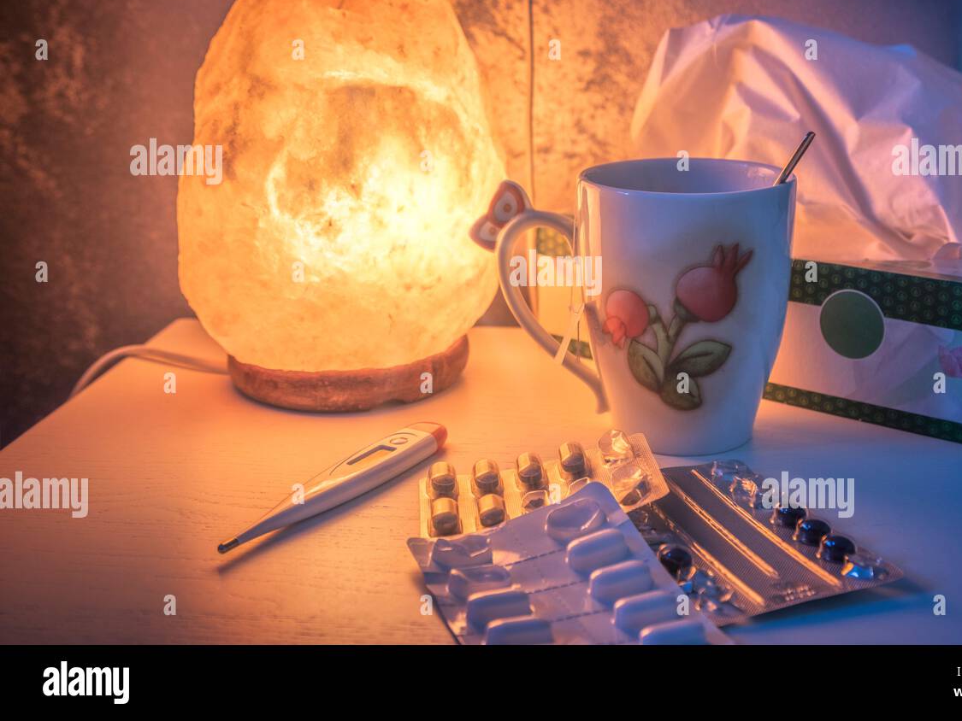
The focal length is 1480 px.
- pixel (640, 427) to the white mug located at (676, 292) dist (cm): 6.0
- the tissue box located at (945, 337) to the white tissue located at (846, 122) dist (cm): 10.5
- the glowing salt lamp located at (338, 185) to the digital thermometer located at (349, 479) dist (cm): 11.7
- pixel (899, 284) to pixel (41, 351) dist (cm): 41.8
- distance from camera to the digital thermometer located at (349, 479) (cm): 53.5
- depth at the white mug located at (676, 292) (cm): 54.3
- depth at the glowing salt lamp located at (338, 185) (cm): 57.5
